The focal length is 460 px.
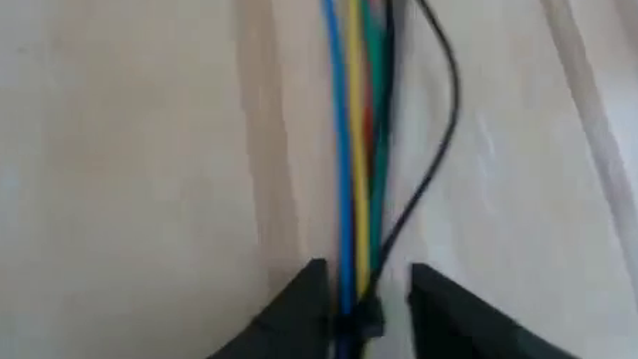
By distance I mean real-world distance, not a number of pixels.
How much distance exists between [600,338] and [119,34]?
5.77 inches

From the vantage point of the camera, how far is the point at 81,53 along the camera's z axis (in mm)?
104

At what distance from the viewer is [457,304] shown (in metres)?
0.079

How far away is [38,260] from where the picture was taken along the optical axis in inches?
3.54

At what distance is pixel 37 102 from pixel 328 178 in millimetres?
65

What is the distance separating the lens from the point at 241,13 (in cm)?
12.0

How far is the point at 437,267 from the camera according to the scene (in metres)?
0.116

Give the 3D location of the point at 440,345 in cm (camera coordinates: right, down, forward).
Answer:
(2.2, 3.0, 8.2)

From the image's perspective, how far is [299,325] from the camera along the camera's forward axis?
0.230ft

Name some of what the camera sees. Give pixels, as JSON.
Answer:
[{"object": "cables", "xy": [356, 121]}]

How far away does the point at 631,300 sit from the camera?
129 millimetres

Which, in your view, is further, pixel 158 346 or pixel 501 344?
pixel 158 346

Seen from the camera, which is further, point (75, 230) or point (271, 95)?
point (271, 95)

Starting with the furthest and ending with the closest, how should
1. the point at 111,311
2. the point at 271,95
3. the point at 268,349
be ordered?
the point at 271,95 > the point at 111,311 > the point at 268,349

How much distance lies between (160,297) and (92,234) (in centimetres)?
1.9

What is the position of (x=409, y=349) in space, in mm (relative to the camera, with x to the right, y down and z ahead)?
(22, 41, 107)

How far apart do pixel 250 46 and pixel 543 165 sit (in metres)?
0.092

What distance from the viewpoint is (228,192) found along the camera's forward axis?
0.105 metres
